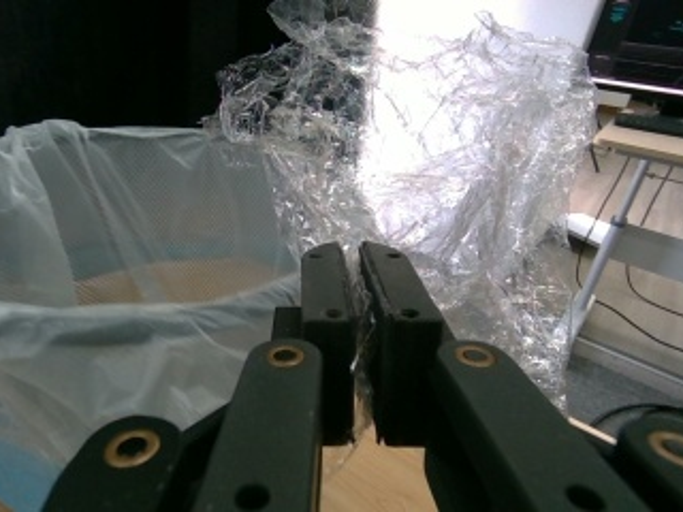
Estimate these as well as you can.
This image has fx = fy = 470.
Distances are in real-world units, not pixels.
**Work out how far the spot at (342, 427) is from the spot at (622, 348). No need to be exact.**
Looks like 1.9 meters.

**how far the spot at (86, 120) from the spot at (679, 265)
No need to be exact.**
Just about 1.9 meters.

**Estimate the distance from the camera to the spot at (588, 267). No need to be exact.**
Maybe 2.1 meters.

**What is the direct line distance between the spot at (681, 114) and the spot at (588, 267)? No need to be exact.**
Around 0.8 meters.

**Need the farther of the spot at (86, 120) and the spot at (681, 114) from the camera.**
I think the spot at (681, 114).

